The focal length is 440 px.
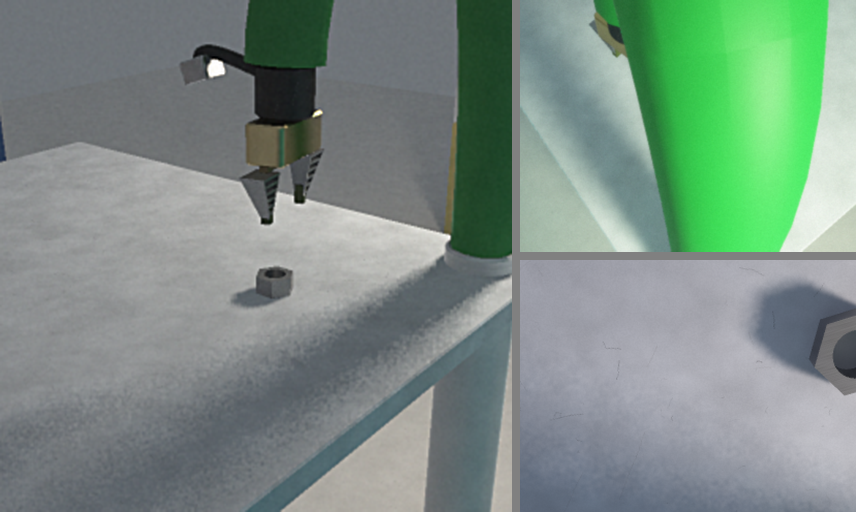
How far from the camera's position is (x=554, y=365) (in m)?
0.257

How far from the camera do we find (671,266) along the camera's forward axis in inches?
9.21

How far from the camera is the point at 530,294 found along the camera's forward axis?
0.247m

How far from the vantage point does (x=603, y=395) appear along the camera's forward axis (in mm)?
258

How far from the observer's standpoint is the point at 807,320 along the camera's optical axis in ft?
0.762

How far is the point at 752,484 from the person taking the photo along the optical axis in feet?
0.861

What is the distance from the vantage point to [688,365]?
24.7 centimetres

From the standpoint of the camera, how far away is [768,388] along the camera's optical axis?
0.245 meters

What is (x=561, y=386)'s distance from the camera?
25.9cm

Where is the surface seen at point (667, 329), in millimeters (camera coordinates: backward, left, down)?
(-243, 11, -31)
